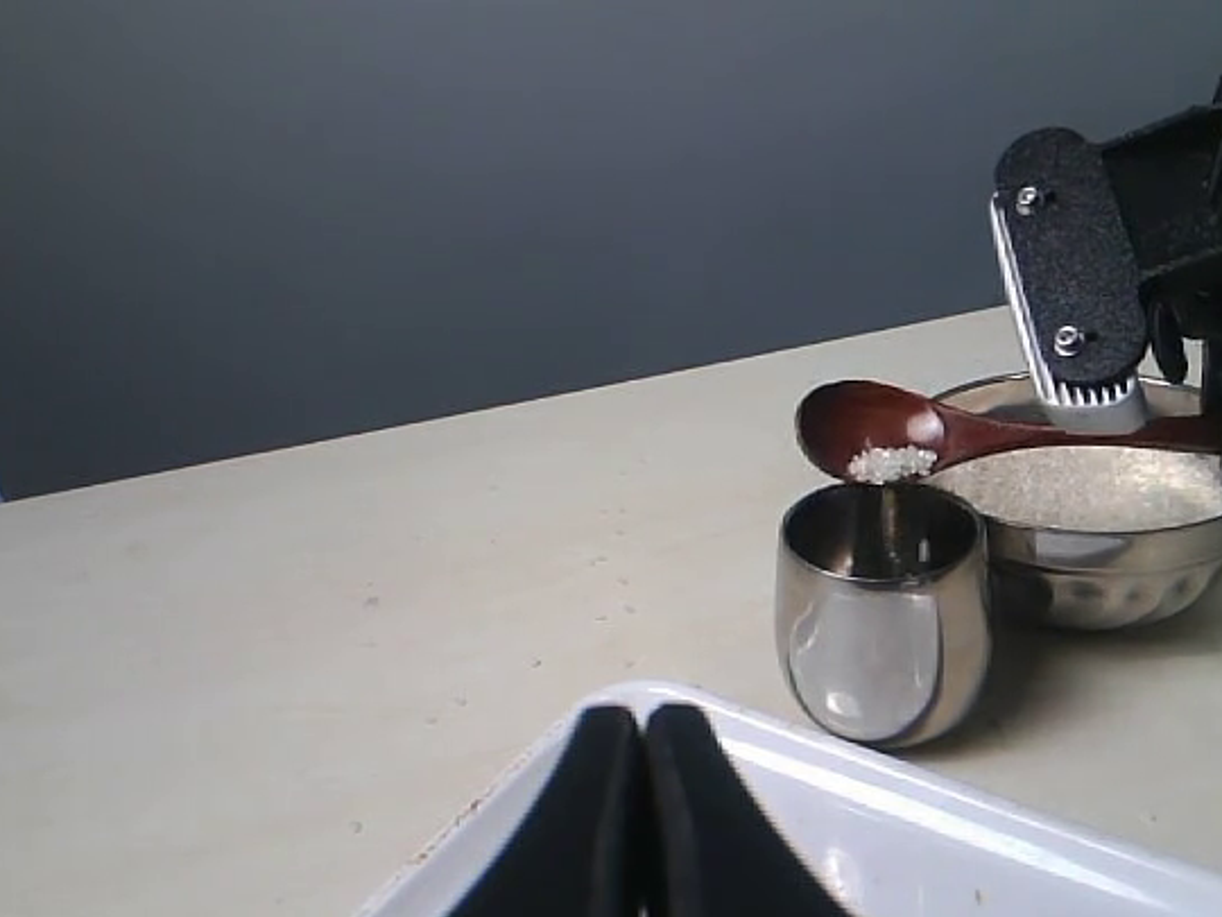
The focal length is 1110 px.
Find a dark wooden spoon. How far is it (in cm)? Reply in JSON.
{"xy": [845, 417], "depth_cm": 45.0}
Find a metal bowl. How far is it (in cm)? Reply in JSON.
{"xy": [1076, 578], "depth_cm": 41.4}
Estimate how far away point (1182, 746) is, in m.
0.40
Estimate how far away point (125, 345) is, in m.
0.93
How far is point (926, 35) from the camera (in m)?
0.91
